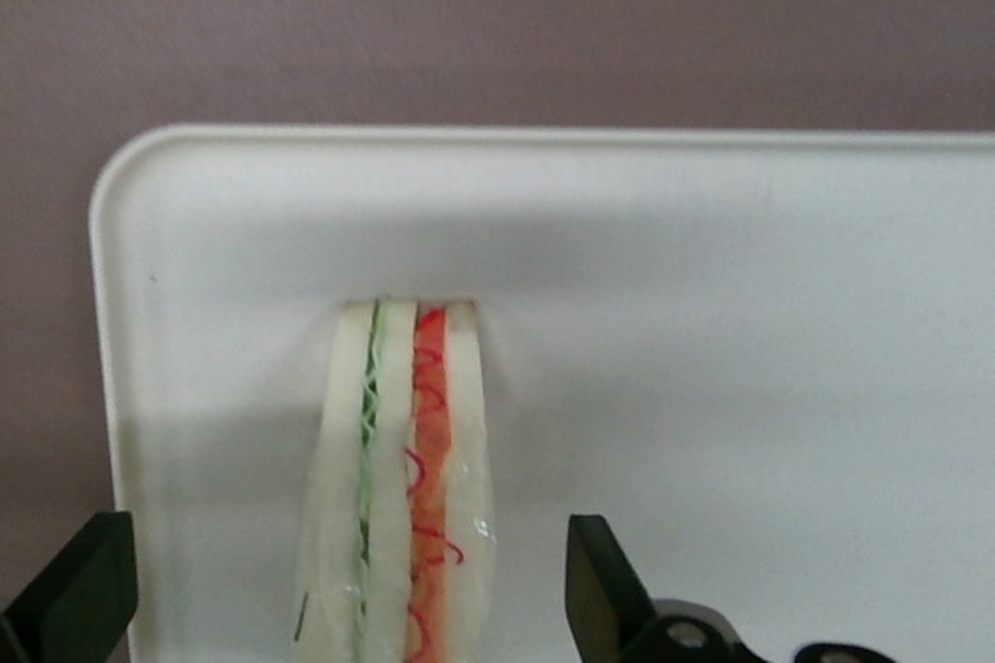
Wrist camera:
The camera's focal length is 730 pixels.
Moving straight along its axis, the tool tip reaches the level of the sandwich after 4.5 centimeters.
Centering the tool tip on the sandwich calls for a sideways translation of 0.8 centimeters right.
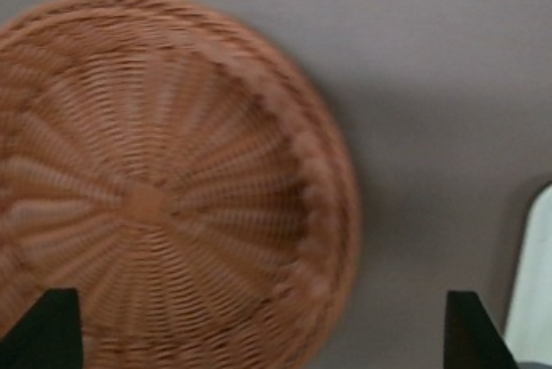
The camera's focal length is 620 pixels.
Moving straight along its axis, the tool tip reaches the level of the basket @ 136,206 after 26.9 centimeters.
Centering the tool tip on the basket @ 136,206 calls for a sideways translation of 11.3 centimeters left.
